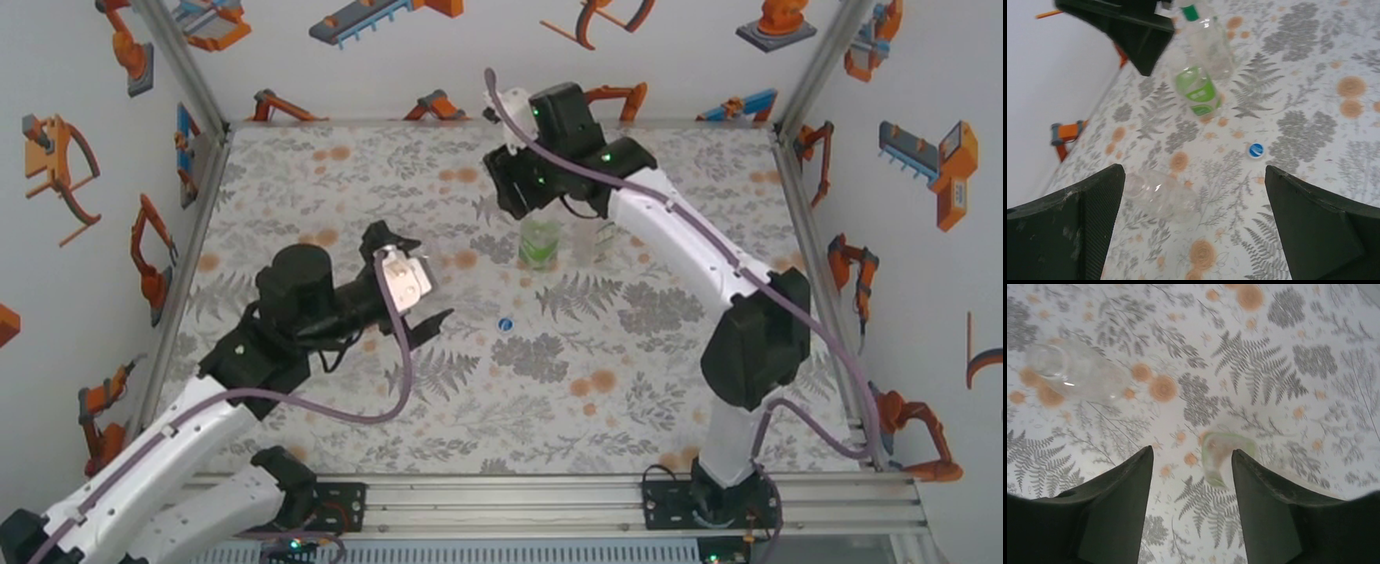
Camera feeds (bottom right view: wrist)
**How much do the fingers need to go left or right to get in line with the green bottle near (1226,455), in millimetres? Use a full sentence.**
Laterally, the green bottle near (1226,455) lies away from the gripper tips by 49 millimetres right.

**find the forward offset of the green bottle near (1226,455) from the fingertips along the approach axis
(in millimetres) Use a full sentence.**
The along-axis distance from the fingertips to the green bottle near (1226,455) works out to 109 millimetres.

